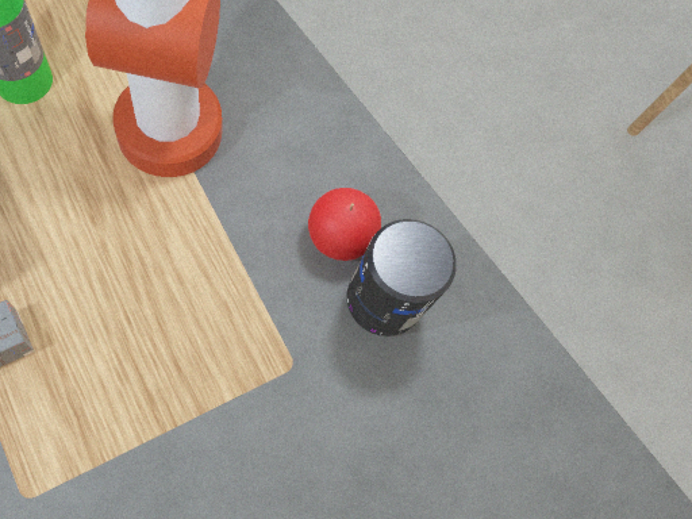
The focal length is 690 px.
**Question:** How much distance separates the camera from point (x=2, y=333)? Use inches. No need to be exact.
**Answer:** I'd say 22 inches.

**Question:** Estimate how far from the lens point (x=429, y=265) is. Use inches. No need to be exact.
**Answer:** 23 inches or so.

**Question:** I want to know how far point (x=138, y=99) is from the camera. Use inches. No need to be exact.
**Answer:** Around 24 inches.

**Question:** How far is point (x=316, y=362) from me, looking through this camera? Use inches. No need to be exact.
**Answer:** It's 25 inches away.

**Question:** How much more distant from the viewpoint is point (x=683, y=426) than point (x=358, y=510)? Use inches. No need to be exact.
**Answer:** About 33 inches.

**Question:** Depth reading at point (x=204, y=38)? Use inches. No need to be exact.
**Answer:** The depth is 21 inches.

**Question:** Give me the direct distance from point (x=2, y=333) to point (x=358, y=510). Use inches. No need to be exact.
**Answer:** My estimate is 14 inches.

